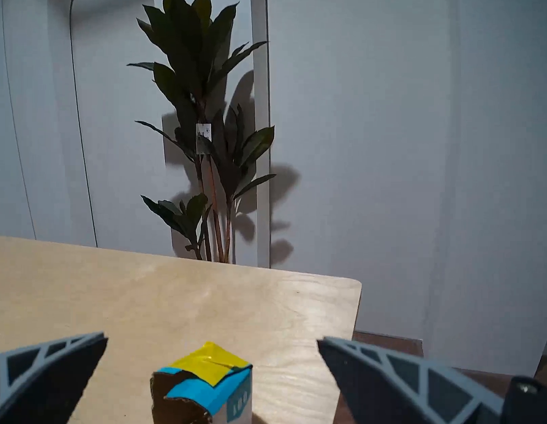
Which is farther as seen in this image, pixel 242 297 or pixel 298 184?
pixel 298 184

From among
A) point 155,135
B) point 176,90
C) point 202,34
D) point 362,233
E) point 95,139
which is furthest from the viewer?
point 95,139

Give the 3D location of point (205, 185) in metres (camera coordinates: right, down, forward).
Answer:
(-0.307, -0.131, 1.533)

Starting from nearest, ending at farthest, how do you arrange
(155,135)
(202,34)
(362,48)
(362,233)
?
(202,34), (362,48), (362,233), (155,135)

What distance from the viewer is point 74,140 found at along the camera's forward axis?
6.511 feet

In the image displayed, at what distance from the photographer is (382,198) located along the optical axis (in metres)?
1.576

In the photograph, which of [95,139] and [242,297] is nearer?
[242,297]

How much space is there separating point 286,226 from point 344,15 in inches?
39.44

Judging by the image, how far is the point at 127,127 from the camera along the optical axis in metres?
1.915

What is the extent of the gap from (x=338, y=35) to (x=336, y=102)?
0.286 metres

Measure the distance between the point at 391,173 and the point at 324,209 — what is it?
0.341 meters

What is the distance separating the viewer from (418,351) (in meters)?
1.553

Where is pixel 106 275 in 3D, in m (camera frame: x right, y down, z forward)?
(-0.275, 0.103, 0.509)

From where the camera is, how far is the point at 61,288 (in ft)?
1.508

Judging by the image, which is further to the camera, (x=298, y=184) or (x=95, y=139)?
(x=95, y=139)

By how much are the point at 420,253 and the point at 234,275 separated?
128.9cm

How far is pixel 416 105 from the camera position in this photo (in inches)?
57.41

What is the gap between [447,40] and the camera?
136.7 centimetres

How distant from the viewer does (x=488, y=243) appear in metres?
1.298

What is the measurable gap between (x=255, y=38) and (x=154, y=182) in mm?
980

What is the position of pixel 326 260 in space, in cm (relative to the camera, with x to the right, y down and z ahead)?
(27.6, 24.1, 171.4)

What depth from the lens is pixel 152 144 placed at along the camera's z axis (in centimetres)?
188.4

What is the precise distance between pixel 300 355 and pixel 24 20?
8.253 ft
